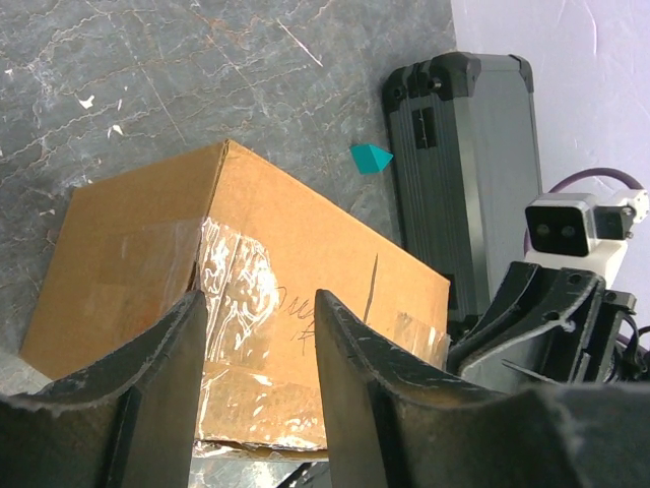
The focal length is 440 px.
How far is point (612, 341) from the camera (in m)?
0.282
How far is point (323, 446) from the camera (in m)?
0.206
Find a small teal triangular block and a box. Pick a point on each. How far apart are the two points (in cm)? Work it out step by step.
Small teal triangular block: at (373, 158), depth ≈ 46.9 cm
Box: at (205, 221), depth ≈ 17.2 cm
Gap across the image ≈ 16.2 cm
Depth gap = 46.9 - 17.2 = 29.7 cm
Distance = √(gap across the image² + depth gap²) = √(16.2² + 29.7²) = 33.8 cm
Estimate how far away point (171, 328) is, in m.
0.107
